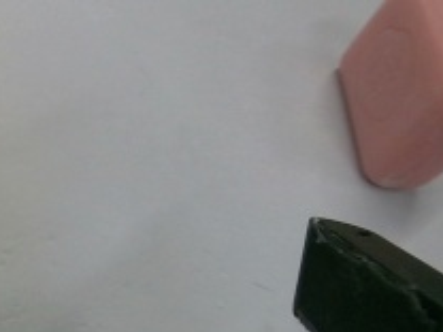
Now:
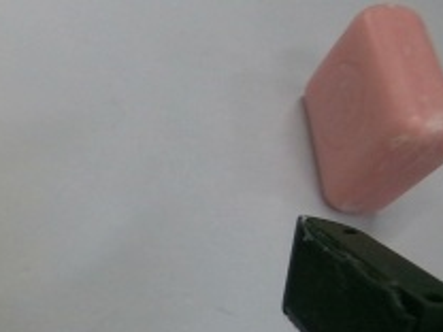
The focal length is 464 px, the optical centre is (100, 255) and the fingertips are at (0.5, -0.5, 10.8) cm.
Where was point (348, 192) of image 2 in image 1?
[389, 166]
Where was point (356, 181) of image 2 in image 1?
[399, 154]
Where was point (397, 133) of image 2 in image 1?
out of view
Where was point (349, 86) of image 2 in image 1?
[394, 52]
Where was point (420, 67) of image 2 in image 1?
out of view
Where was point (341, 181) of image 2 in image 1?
[382, 155]
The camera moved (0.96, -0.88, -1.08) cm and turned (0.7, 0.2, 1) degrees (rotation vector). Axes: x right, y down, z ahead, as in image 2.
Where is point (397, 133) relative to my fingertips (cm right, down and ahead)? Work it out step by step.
In image 1: out of view, so can't triangulate
Depth by eye: about 16.6 cm
Right of the camera = (x - centre x) * depth / focal length = (397 - 100) * 16.6 / 464 = 10.6 cm
Down from the camera = (y - centre y) * depth / focal length = (133 - 255) * 16.6 / 464 = -4.4 cm
From the fingertips = (right, down, depth) - fingertips = (10.6, -4.4, 16.6) - (0.5, -0.5, 10.8) = (10.1, -3.9, 5.8) cm
Between the fingers? no
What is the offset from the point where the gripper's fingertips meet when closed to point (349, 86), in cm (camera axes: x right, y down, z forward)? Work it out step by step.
In image 1: (394, 52)
Lens distortion: small
Without the rotation = (394, 52) rotated by (-0.7, -0.2, -1) degrees = (387, 54)
Disparity in x = 387 - 349 = 38 px
Pixels from centre = 387 - 100 = 287 px
Depth = (focal length * move right - pixels from centre * move ahead) / disparity = (464 * 0.96 - 287 * (-1.08)) / 38 = (445.44 - (-309.96)) / 38 = 755.4 / 38 = 19.9 cm
Right of the camera: about 10.8 cm
Down from the camera: about -7.4 cm
From the fingertips = (right, down, depth) - fingertips = (10.8, -7.4, 19.9) - (0.5, -0.5, 10.8) = (10.3, -6.9, 9.1) cm
Between the fingers? no
